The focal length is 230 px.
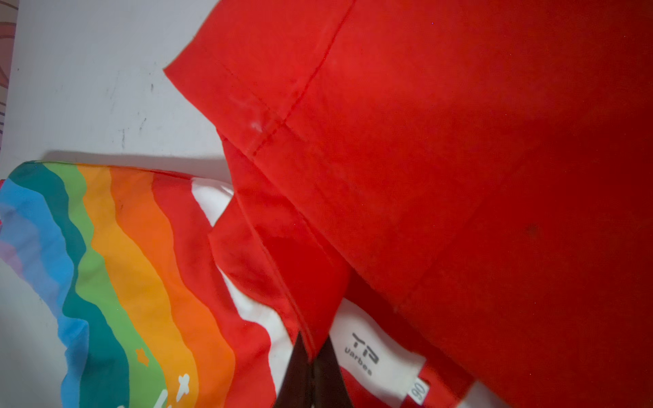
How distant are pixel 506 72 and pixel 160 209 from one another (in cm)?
18.8

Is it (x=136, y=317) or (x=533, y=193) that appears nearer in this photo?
(x=533, y=193)

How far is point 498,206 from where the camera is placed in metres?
0.075

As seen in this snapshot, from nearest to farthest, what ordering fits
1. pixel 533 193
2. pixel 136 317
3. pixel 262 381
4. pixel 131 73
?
pixel 533 193
pixel 262 381
pixel 136 317
pixel 131 73

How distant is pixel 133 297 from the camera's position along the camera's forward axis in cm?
16.6

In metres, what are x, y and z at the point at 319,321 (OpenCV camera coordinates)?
(0.000, 0.041, 0.086)

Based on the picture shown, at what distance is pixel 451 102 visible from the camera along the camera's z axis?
0.250 ft

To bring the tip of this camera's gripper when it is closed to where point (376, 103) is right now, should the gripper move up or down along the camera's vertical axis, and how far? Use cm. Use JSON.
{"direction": "up", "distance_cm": 8.4}

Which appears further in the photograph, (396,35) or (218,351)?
(218,351)

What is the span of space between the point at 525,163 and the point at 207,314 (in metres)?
0.168

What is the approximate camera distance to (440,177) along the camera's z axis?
0.261 feet

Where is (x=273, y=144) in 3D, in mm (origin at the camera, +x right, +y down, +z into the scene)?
(-18, -22, 91)

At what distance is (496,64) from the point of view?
0.072 meters

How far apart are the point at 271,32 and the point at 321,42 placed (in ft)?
0.072

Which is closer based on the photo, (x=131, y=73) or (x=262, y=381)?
(x=262, y=381)

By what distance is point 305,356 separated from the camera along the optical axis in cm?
7.3

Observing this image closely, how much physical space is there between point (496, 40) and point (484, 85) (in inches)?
0.52

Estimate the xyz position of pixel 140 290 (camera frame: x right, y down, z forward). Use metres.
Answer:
(-0.128, 0.058, 0.163)

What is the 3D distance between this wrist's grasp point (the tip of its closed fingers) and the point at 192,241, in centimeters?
9.8

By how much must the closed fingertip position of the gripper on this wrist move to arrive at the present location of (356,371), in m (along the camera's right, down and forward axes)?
(0.016, 0.018, 0.005)

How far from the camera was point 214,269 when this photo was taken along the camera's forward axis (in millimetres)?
138

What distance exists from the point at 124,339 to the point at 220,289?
10.8 cm

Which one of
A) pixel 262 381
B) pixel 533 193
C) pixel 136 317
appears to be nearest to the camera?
pixel 533 193

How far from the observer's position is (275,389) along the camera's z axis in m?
0.118

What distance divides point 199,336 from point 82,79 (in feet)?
0.887

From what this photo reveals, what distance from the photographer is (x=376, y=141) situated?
0.276 feet

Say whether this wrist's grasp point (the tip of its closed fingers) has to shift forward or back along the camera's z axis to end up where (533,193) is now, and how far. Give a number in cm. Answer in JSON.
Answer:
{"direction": "back", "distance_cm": 2.3}
